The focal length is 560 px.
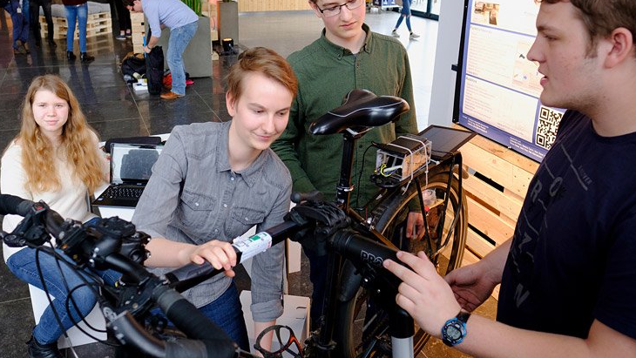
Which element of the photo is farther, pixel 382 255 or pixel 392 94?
pixel 392 94

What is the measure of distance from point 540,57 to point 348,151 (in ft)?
2.34

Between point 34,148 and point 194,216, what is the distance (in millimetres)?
1244

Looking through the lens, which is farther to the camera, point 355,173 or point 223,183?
point 355,173

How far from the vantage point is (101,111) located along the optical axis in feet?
22.3

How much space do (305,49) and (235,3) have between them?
8.32 m

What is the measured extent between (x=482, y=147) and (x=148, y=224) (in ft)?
6.70

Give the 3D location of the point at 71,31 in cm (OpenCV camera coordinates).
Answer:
(-423, -252, 942)

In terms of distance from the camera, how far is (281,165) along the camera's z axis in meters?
1.90

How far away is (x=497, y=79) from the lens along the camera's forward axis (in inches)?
113

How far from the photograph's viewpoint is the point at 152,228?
5.34 ft

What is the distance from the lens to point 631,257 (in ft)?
3.22

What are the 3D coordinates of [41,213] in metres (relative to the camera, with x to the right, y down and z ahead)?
(-0.56, 0.07, 1.09)

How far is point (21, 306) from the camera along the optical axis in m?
3.21

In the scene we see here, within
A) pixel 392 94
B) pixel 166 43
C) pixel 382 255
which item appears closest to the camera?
pixel 382 255

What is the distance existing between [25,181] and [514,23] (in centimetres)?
241

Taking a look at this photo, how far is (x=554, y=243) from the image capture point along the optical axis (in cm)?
119

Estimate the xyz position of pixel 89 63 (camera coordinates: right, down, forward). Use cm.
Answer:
(-388, -197, 932)

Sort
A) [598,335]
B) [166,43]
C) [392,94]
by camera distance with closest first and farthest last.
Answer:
[598,335] < [392,94] < [166,43]

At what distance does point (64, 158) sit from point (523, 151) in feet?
7.52

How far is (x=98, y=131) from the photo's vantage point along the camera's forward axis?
19.9ft

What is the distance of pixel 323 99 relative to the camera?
221cm

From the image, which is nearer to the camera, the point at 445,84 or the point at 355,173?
the point at 355,173
